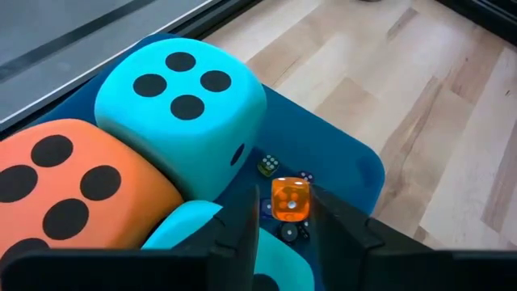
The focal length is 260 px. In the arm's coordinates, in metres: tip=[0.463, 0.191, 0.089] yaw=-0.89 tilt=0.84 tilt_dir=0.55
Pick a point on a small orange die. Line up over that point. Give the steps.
Small orange die: at (290, 199)
Going straight down, the gripper lands at: (285, 193)
Gap right in the image: about 0.002 m
Gap up in the image: about -0.003 m
Image right, in the arm's axes = (cos(yaw), sin(yaw)) = (cos(-0.89), sin(-0.89)) = (0.629, -0.777)
Image up, in the arm's axes = (-sin(yaw), cos(yaw)) = (0.777, 0.629)
Move = gap right * image right + gap up * image up = 0.002 * (0.629, -0.777) + (-0.003) * (0.777, 0.629) = (-0.001, -0.003) m
Target = tip + move = (0.463, 0.191) + (-0.001, -0.003) = (0.462, 0.188) m
Length of the move = sqrt((-0.001)^2 + (-0.003)^2) = 0.003 m
Lined up before the move (within 0.02 m)? 0.003 < 0.02, so yes
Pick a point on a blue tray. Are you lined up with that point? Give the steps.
Blue tray: at (347, 158)
Going straight down, the gripper lands at: (285, 193)
Gap right in the image: about 0.057 m
Gap up in the image: about 0.043 m
Image right, in the arm's axes = (cos(yaw), sin(yaw)) = (cos(-0.89), sin(-0.89)) = (0.629, -0.777)
Image up, in the arm's axes = (-sin(yaw), cos(yaw)) = (0.777, 0.629)
Move = gap right * image right + gap up * image up = 0.057 * (0.629, -0.777) + 0.043 * (0.777, 0.629) = (0.069, -0.017) m
Target = tip + move = (0.463, 0.191) + (0.069, -0.017) = (0.532, 0.174) m
Length of the move = sqrt(0.069^2 + (-0.017)^2) = 0.071 m
Lined up (within 0.02 m)? 0.071 >= 0.02, so no
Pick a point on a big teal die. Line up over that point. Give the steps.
Big teal die: at (182, 109)
Going straight down, the gripper lands at: (285, 193)
Gap right in the image: about -0.050 m
Gap up in the image: about 0.047 m
Image right, in the arm's axes = (cos(yaw), sin(yaw)) = (cos(-0.89), sin(-0.89)) = (0.629, -0.777)
Image up, in the arm's axes = (-sin(yaw), cos(yaw)) = (0.777, 0.629)
Move = gap right * image right + gap up * image up = -0.050 * (0.629, -0.777) + 0.047 * (0.777, 0.629) = (0.005, 0.068) m
Target = tip + move = (0.463, 0.191) + (0.005, 0.068) = (0.468, 0.259) m
Length of the move = sqrt(0.005^2 + 0.068^2) = 0.068 m
Lined up before the move (within 0.02 m)? 0.068 >= 0.02, so no
